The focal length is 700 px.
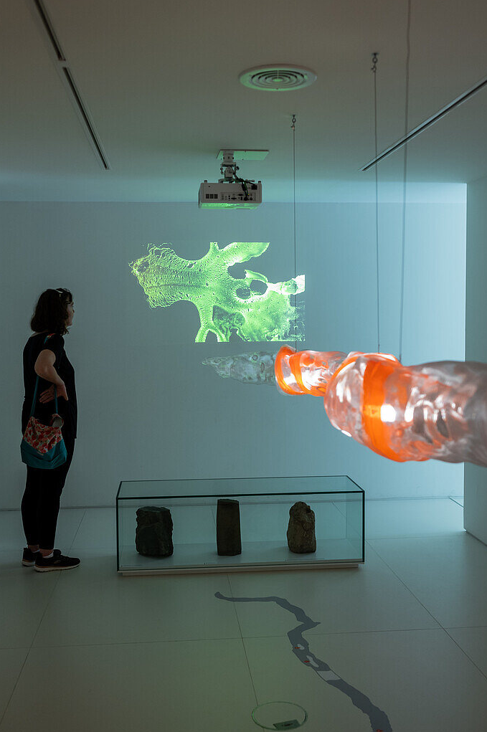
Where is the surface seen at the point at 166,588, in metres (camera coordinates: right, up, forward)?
(-0.47, -1.35, 4.29)

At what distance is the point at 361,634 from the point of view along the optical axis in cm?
364

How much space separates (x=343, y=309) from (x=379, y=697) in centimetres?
391

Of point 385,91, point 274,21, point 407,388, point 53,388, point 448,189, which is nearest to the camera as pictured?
point 407,388

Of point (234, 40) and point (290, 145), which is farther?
point (290, 145)

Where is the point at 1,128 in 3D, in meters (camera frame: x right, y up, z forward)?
(-1.26, 1.24, 3.63)

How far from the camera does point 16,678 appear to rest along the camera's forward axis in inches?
127

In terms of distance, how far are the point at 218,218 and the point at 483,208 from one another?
7.43 feet

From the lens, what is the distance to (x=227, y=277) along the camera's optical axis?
6.25m

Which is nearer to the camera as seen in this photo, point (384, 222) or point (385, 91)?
point (385, 91)

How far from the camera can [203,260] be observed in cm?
622

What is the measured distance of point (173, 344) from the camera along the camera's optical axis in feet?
20.5

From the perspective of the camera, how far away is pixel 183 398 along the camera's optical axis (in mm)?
6285

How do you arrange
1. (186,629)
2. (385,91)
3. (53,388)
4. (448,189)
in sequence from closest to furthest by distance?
(385,91) → (186,629) → (53,388) → (448,189)

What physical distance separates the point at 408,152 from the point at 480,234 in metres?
1.24

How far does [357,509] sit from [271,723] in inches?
74.1

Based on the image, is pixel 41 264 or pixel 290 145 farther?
pixel 41 264

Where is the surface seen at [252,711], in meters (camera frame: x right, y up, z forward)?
(0.04, -1.43, 2.92)

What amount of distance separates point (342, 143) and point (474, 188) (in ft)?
5.53

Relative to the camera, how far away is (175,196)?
229 inches

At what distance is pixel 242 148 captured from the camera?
409 centimetres

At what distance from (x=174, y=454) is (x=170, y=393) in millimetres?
542

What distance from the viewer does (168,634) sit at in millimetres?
3660
